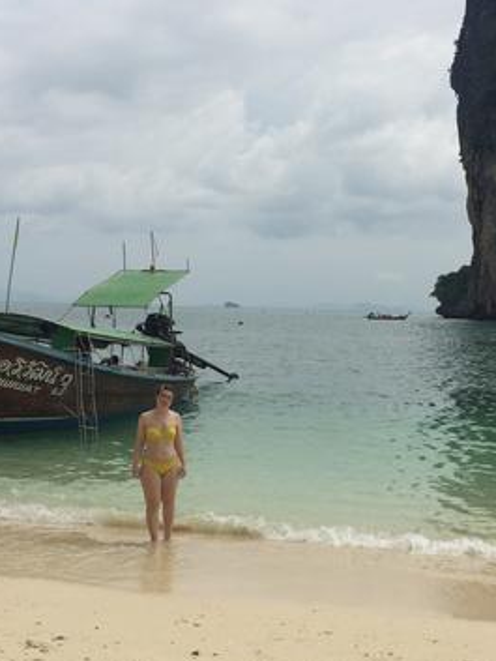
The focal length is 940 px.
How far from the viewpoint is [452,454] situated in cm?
1623

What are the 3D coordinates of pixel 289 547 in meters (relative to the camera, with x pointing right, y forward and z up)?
(0.41, 9.39, -2.19)

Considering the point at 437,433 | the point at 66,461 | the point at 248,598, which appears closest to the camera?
the point at 248,598

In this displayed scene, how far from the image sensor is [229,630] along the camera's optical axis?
6128mm

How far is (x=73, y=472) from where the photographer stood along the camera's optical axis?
1414 cm

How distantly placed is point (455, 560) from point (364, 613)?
2.49m

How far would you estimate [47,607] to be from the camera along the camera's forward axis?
6631 millimetres

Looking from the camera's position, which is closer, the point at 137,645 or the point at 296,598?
the point at 137,645

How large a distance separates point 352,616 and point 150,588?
1788 millimetres

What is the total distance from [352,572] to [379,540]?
4.53 ft

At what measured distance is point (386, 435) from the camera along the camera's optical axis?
1871 cm

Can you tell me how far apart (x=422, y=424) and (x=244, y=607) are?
14.3 meters

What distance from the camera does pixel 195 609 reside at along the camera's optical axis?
6654 mm

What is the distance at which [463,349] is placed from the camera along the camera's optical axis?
5061 cm

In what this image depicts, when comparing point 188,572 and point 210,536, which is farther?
point 210,536

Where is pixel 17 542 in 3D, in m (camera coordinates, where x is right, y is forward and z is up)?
(-2.29, 9.35, -2.11)

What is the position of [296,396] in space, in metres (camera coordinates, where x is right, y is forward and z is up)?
(1.42, 27.33, -1.93)

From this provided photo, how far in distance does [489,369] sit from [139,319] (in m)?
15.3

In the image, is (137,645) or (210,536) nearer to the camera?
(137,645)

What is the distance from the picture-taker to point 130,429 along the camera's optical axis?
1900 cm

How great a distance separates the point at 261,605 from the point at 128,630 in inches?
49.6

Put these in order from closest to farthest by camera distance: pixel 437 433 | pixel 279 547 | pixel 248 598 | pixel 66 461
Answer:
pixel 248 598 → pixel 279 547 → pixel 66 461 → pixel 437 433

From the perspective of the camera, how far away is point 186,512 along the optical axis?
11047 millimetres
